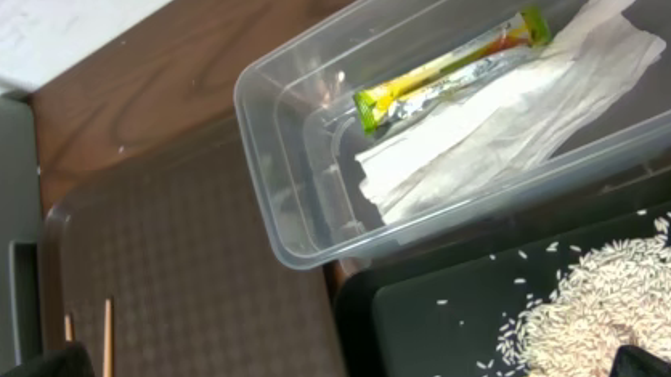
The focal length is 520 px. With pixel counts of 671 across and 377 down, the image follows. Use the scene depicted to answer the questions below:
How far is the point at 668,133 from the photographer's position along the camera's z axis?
0.908 ft

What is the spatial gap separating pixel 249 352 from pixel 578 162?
271 mm

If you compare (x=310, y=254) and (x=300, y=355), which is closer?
(x=310, y=254)

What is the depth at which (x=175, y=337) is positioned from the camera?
1.420 ft

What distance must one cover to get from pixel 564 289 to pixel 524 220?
0.048m

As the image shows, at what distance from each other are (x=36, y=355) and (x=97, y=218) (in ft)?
0.453

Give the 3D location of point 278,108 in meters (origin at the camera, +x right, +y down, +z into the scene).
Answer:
(-0.037, -0.053, 0.344)

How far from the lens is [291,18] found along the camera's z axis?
44.6 centimetres

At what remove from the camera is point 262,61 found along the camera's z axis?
32.5cm

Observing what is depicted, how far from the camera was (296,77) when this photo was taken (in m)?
0.352

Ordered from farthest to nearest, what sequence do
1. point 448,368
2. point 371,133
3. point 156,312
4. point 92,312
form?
point 92,312, point 156,312, point 371,133, point 448,368

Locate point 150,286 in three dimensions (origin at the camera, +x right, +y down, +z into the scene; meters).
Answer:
(-0.162, 0.086, 0.456)

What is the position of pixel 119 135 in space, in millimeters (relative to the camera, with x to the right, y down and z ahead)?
(-211, -52, 512)

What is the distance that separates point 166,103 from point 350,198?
0.725ft

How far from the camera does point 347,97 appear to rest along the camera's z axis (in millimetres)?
391

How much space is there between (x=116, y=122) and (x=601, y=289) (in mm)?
448

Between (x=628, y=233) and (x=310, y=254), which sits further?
(x=628, y=233)

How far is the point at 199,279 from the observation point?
43.3 cm

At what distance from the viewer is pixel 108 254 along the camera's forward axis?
0.484 metres

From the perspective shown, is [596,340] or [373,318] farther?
[373,318]

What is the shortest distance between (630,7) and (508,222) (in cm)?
15.7

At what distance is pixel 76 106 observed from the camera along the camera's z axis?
1.802 feet

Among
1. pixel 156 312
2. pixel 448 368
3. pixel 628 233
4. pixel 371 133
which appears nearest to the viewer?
pixel 628 233
